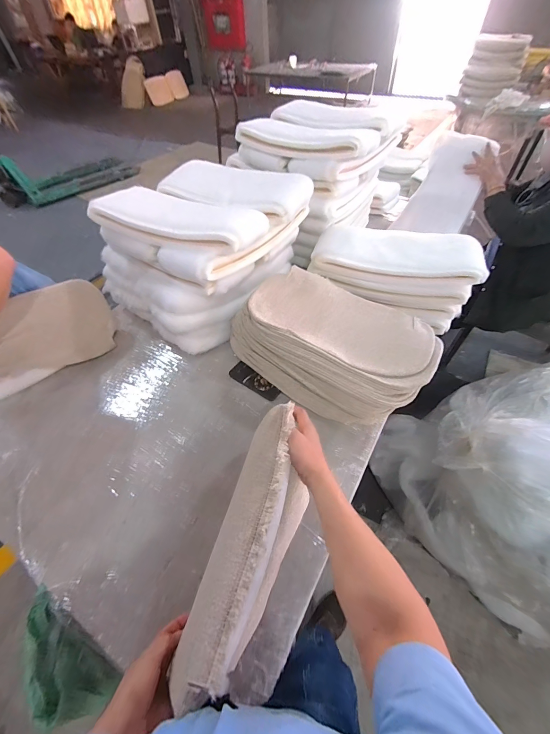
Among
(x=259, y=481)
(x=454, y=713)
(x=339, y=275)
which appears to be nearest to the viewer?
(x=454, y=713)

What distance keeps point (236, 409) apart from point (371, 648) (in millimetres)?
577

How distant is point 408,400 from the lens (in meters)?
0.691

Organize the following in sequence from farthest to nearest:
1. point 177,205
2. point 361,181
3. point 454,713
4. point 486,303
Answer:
point 486,303 → point 361,181 → point 177,205 → point 454,713

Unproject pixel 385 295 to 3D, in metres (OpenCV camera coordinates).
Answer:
(0.331, -0.214, 0.932)

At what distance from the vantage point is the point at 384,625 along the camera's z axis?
353 mm

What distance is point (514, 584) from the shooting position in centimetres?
90.4

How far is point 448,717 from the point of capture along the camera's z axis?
232mm

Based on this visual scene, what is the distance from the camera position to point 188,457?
2.530 ft

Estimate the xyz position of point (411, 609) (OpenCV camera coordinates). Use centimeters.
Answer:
(15.2, 27.0, 34.8)

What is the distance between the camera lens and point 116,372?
0.949 metres

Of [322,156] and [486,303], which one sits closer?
[322,156]

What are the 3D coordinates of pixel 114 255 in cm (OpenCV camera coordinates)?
(-49.4, -34.2, 95.9)

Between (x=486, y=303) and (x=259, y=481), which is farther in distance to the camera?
(x=486, y=303)

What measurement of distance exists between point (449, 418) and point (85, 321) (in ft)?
3.977

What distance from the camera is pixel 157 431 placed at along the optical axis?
2.695 ft

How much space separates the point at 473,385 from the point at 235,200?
43.44 inches

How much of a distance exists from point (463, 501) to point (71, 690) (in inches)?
43.08

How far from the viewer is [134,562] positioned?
637 mm

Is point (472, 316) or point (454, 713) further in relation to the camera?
point (472, 316)

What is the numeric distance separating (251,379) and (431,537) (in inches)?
34.45

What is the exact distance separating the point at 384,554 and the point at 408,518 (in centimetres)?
94.5

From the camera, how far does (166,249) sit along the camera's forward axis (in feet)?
2.604
